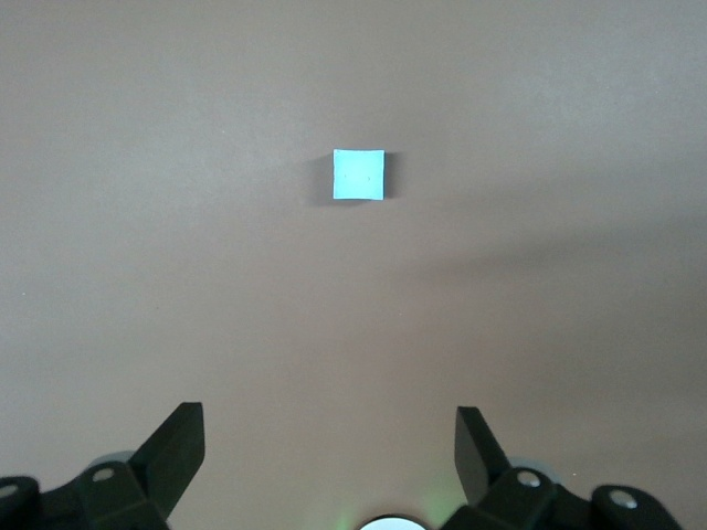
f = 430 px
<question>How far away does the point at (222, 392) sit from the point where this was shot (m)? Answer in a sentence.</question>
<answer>Looking through the camera, the point at (222, 392) is about 0.643 meters away.</answer>
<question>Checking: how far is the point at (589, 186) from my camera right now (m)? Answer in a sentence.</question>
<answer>Looking through the camera, the point at (589, 186) is about 0.569 meters away.</answer>
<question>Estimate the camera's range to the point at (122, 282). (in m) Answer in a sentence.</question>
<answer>From the viewpoint of this photo, the point at (122, 282) is 0.611 meters away.</answer>
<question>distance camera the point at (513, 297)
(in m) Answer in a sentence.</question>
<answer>The point at (513, 297) has a depth from the camera of 0.603 meters.</answer>
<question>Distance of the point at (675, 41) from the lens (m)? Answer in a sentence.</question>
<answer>The z-distance from the camera to the point at (675, 41) is 0.530 meters.</answer>
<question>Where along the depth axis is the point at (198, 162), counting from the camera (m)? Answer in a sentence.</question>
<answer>The camera is separated from the point at (198, 162) by 0.574 meters.</answer>
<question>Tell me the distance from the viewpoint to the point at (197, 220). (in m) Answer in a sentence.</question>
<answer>The point at (197, 220) lies at roughly 0.590 meters from the camera.</answer>
